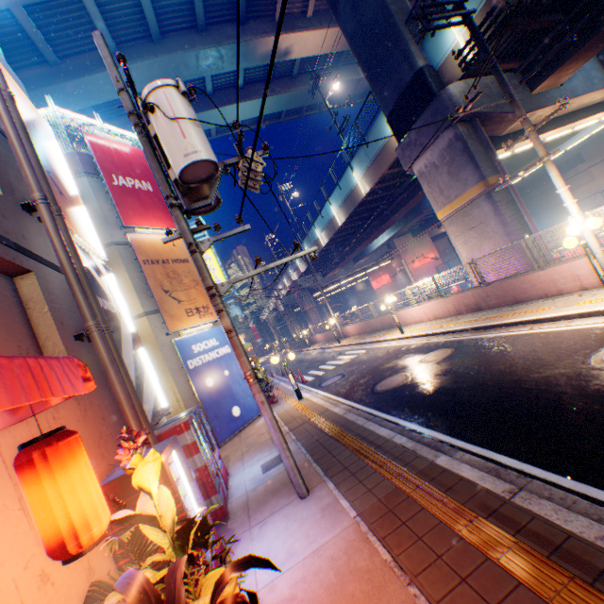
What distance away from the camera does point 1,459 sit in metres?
2.74

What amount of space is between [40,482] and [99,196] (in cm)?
1249

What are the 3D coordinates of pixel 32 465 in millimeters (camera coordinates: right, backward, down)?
(-2088, -2340, 1269)

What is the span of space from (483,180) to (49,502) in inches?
618

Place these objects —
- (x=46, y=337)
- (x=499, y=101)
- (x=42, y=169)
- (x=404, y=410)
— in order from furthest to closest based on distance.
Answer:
(x=499, y=101)
(x=404, y=410)
(x=42, y=169)
(x=46, y=337)

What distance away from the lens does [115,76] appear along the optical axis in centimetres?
609

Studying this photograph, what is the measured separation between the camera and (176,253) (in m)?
13.5

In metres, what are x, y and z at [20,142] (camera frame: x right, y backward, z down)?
(-5.20, -5.57, -2.95)

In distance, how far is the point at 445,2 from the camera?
8.53 meters

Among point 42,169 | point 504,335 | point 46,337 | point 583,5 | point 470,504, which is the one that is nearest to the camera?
point 470,504

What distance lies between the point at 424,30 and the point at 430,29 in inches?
9.7

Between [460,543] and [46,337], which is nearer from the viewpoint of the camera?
[460,543]

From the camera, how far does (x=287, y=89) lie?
2838 cm

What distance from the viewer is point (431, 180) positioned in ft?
49.1

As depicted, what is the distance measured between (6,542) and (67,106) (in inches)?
1070

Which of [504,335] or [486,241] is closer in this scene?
[504,335]

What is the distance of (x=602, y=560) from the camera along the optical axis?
8.18 feet

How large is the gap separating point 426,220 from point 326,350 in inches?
1097

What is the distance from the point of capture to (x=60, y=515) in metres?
2.32

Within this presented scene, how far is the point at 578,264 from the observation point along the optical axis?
936 centimetres

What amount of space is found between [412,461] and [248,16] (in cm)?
2921

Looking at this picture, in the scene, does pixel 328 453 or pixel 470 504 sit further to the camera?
pixel 328 453

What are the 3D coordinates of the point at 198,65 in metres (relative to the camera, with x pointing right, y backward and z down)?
(-7.49, -21.88, -17.12)
